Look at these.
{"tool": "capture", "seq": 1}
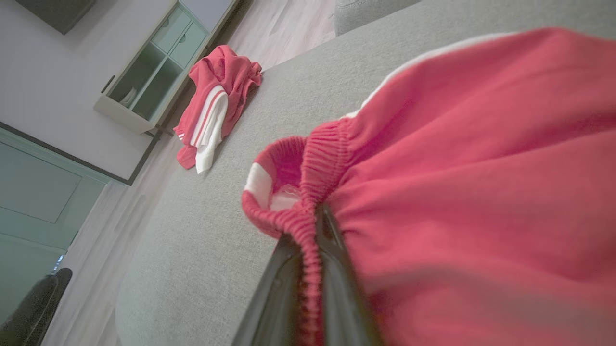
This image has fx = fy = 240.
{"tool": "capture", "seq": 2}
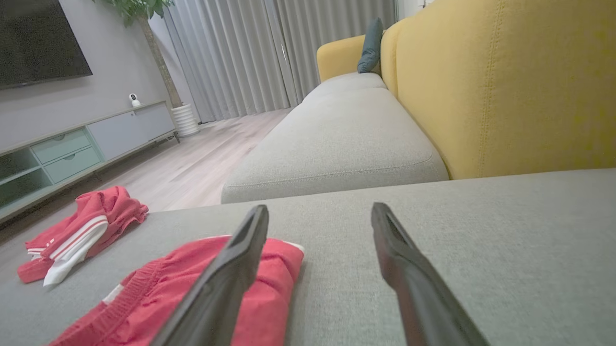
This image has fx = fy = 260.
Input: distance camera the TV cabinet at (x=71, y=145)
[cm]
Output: 198.8 centimeters
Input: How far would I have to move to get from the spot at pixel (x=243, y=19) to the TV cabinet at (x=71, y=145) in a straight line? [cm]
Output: 256.6 centimeters
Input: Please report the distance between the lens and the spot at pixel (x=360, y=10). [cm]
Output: 328.0 centimeters
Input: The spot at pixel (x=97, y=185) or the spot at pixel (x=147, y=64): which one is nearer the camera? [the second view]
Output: The spot at pixel (x=97, y=185)
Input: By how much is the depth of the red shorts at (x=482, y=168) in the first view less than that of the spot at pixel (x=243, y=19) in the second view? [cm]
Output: 344.7 centimeters
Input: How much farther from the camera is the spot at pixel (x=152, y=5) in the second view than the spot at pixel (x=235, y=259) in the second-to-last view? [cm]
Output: 267.7 centimeters
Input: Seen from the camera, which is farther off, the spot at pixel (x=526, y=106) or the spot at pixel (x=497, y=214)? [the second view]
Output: The spot at pixel (x=526, y=106)
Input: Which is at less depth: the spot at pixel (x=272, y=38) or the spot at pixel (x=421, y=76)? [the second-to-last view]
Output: The spot at pixel (x=421, y=76)
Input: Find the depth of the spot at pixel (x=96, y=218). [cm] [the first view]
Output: 207.0 centimeters
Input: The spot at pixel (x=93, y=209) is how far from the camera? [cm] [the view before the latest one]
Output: 222.1 centimeters
